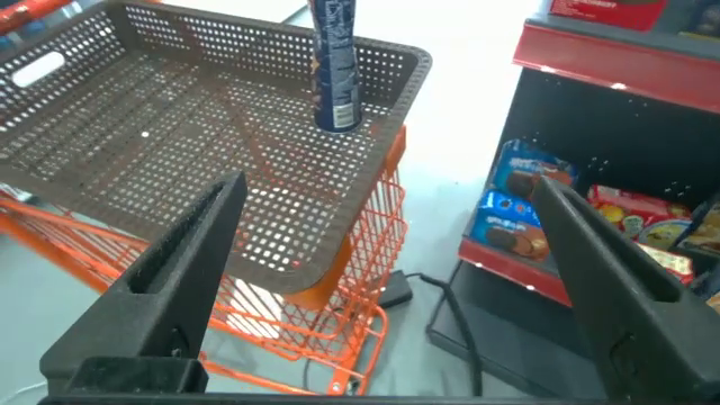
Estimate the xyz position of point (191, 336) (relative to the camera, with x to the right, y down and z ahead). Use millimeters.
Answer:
(-41, 31, 88)

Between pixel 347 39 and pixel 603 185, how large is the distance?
583 millimetres

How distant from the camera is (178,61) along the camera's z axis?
61.3 cm

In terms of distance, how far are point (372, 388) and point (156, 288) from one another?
3.097 feet

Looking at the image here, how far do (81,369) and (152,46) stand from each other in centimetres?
70.5

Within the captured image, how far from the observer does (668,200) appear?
64.4 centimetres

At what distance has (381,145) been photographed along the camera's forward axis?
1.195ft

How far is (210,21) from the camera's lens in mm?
544

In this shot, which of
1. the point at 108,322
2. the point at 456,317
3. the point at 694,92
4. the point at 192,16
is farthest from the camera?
the point at 456,317

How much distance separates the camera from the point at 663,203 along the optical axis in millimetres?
632

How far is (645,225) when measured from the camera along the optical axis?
636 millimetres

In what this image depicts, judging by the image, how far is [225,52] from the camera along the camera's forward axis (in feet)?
1.856

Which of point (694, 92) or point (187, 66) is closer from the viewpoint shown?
point (694, 92)

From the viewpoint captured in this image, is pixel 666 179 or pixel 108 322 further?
pixel 666 179

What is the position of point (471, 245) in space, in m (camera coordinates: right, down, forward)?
(0.225, 0.078, 0.746)

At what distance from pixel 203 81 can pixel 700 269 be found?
0.859 m

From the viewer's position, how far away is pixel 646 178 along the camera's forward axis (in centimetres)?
64.6
